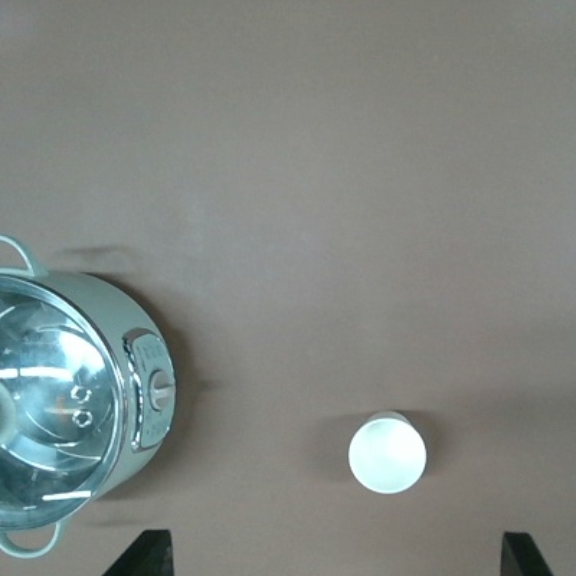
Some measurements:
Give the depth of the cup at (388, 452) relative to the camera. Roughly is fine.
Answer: That's 55 cm.
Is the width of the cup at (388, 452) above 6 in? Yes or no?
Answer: no
